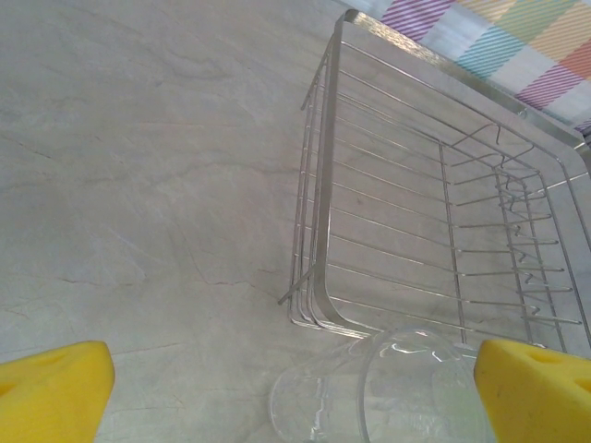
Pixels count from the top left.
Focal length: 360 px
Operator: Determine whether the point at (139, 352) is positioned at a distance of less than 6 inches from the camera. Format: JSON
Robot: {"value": false}
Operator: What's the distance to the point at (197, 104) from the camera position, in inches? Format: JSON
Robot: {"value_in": 14.4}
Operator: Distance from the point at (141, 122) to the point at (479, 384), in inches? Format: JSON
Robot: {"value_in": 13.0}
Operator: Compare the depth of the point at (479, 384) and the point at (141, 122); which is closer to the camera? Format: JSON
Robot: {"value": "point at (479, 384)"}
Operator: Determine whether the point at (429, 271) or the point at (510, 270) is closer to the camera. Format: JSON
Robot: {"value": "point at (429, 271)"}
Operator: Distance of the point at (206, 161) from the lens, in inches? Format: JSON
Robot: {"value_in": 13.5}
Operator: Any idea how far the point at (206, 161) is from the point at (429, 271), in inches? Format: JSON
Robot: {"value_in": 10.9}
